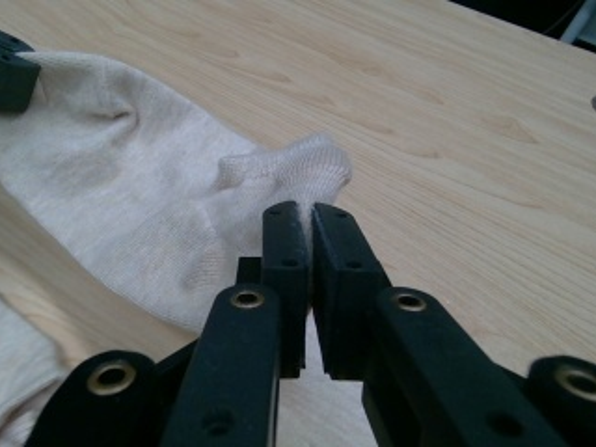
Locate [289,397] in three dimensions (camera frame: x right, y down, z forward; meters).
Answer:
(-0.003, 0.067, 0.156)

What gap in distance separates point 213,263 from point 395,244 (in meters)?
0.120

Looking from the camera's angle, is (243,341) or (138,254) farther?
(138,254)

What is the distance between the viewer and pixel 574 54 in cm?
37.3

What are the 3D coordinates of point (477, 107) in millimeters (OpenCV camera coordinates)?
(130, -85, 302)

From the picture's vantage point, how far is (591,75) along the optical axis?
1.160 ft

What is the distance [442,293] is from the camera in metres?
0.196

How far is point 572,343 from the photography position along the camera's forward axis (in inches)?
7.43

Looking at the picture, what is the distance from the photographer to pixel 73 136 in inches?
6.03

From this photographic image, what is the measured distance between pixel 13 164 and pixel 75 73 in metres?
0.046

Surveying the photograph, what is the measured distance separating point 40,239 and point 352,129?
0.630 ft

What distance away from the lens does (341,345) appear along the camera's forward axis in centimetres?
7.9

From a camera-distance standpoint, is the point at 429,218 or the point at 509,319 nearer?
the point at 509,319

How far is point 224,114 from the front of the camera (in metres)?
0.261

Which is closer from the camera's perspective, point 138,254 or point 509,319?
point 138,254

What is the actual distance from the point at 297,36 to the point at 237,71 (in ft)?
0.251

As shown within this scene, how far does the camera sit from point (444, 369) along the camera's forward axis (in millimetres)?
56
